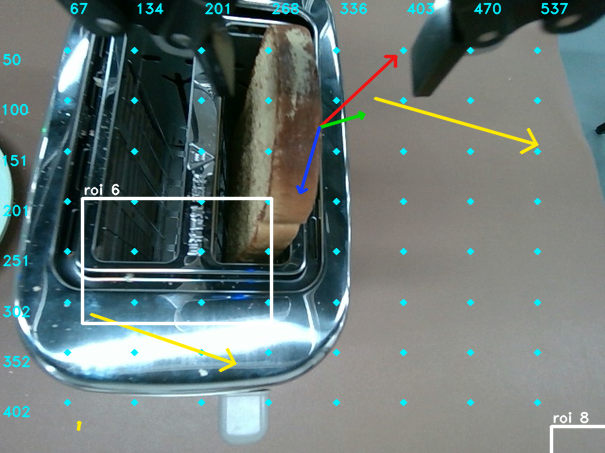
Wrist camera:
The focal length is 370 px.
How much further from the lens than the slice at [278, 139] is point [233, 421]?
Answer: 0.056 meters.
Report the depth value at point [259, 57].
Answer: 0.192 meters.
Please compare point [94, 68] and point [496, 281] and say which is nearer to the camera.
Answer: Point [94, 68].
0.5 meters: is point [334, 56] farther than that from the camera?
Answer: Nope.
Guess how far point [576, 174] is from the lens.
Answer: 0.448 meters.
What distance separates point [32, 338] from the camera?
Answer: 0.149 meters.
